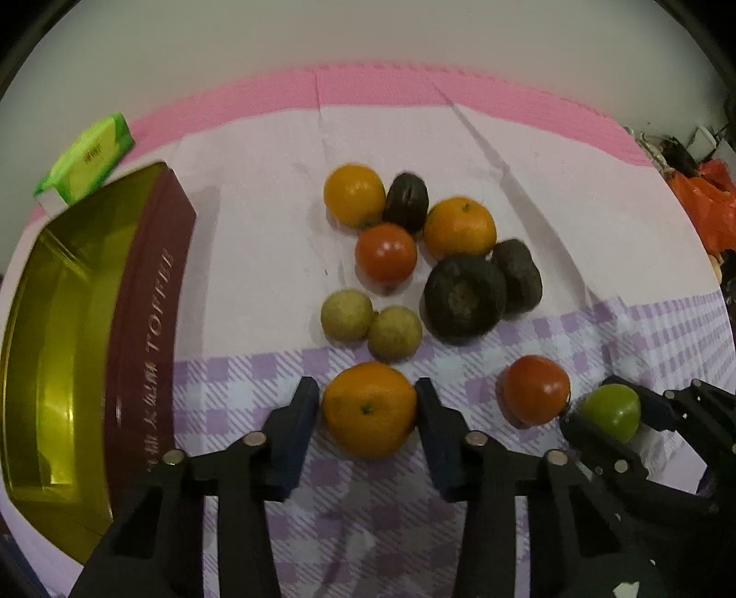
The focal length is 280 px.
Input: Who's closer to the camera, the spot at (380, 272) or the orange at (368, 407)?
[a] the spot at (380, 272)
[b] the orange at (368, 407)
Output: b
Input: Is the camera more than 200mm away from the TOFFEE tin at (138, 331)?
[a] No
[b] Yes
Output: a
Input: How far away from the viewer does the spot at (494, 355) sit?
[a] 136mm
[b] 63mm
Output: a
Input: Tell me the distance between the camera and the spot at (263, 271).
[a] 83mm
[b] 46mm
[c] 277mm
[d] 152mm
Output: d
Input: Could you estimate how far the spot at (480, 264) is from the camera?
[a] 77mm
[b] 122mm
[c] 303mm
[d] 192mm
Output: b
